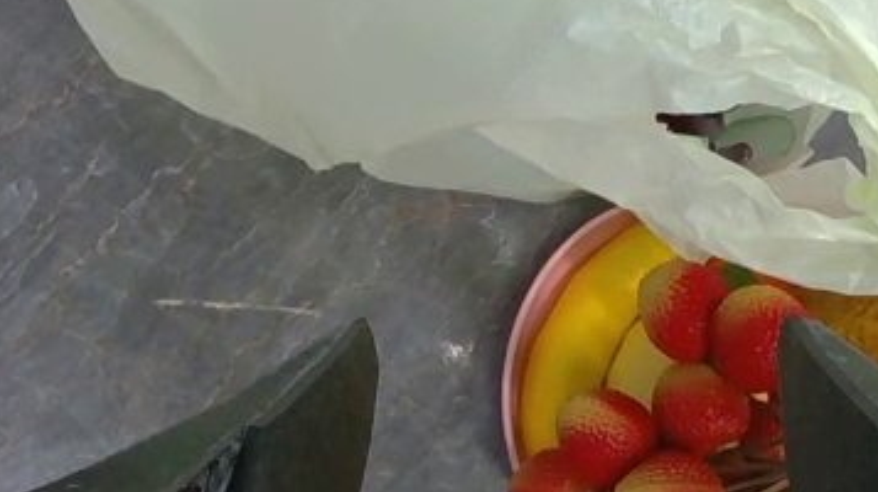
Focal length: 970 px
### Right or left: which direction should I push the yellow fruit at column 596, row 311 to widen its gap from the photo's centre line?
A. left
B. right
B

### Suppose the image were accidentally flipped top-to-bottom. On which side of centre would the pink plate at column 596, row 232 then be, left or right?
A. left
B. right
B

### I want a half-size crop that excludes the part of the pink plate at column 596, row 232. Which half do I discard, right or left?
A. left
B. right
B

